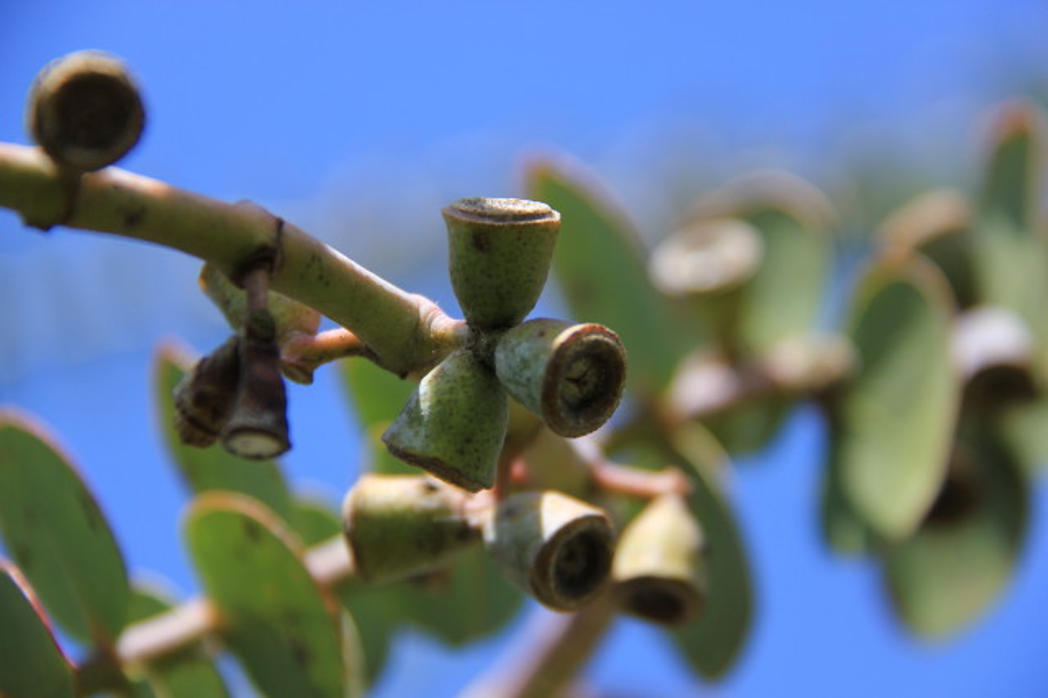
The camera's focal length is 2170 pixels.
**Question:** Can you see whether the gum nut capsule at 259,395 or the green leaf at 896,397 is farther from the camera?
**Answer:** green leaf

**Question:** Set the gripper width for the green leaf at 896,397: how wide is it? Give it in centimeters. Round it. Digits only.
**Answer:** 1

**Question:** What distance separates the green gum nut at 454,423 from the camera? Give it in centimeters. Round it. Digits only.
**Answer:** 13

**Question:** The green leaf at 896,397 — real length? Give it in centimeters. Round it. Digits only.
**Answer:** 3

